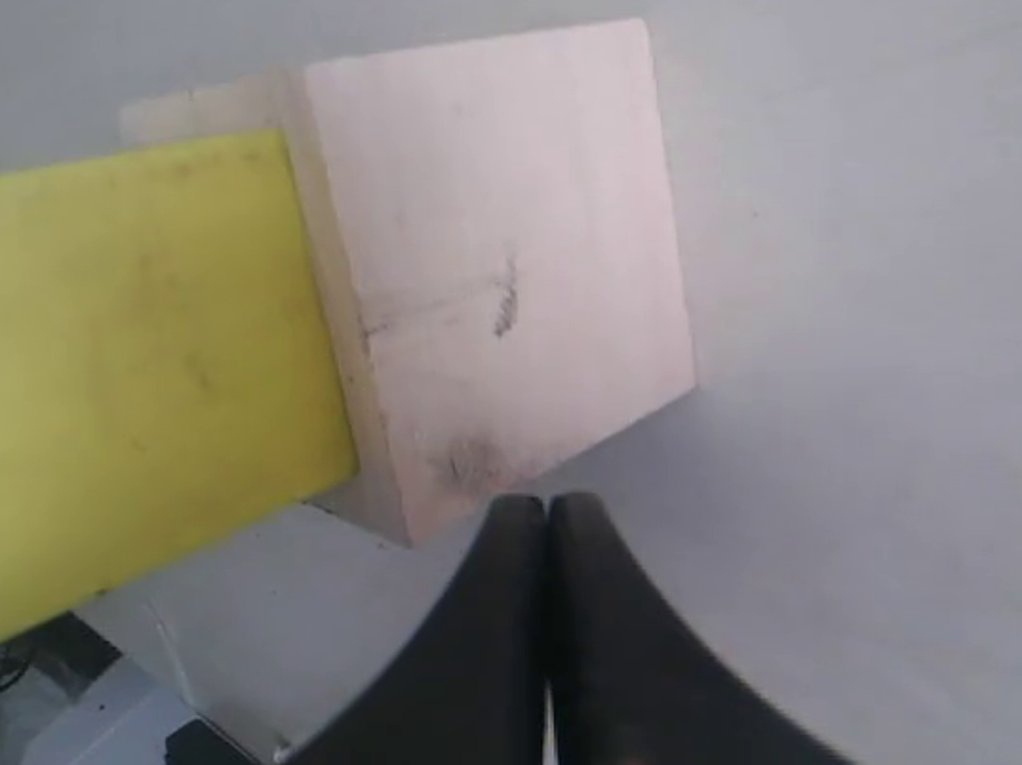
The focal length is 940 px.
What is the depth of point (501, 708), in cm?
7.1
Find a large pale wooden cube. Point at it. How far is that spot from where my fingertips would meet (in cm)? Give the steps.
Where the fingertips would meet: at (546, 565), depth ~ 12.0 cm
Large pale wooden cube: at (482, 179), depth ~ 16.1 cm
Ahead = object depth - fingertip depth = 16.1 - 12.0 = 4.1 cm
Right of the fingertips ~ -1.1 cm
Down from the fingertips ~ -5.5 cm
Distance = sqrt(ahead**2 + right**2 + down**2) = sqrt(4.1**2 + (-1.1)**2 + (-5.5)**2) = 6.9 cm
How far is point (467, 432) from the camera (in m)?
0.163
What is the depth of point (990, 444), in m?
0.161
